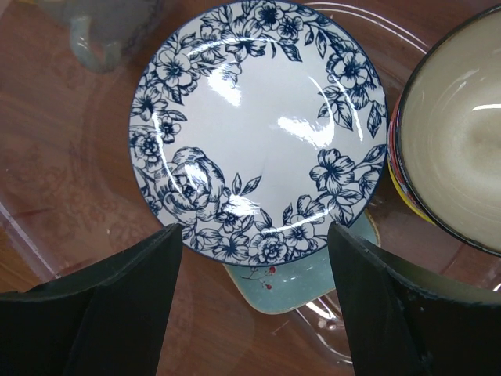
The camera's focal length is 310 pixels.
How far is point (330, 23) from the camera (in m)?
0.230
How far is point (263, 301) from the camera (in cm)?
28.3
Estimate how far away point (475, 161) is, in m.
0.192
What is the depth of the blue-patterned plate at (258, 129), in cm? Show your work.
Real size ≈ 24.7 cm
Edge pixels: (163, 44), (379, 242)
Size in the image = sqrt((379 - 163)^2 + (242 - 44)^2) = 293 px
Distance = focal length * real size / size in the image = 310 * 24.7 / 293 = 26.1 cm
